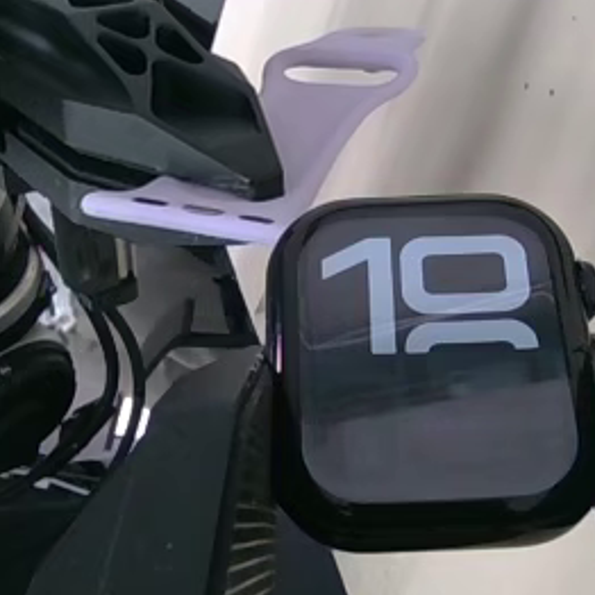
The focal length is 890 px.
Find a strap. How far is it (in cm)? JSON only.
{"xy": [291, 144], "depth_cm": 12.8}
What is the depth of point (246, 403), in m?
0.086
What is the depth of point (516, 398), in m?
0.092
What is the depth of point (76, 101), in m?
0.123
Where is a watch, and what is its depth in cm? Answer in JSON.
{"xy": [434, 357], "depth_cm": 9.5}
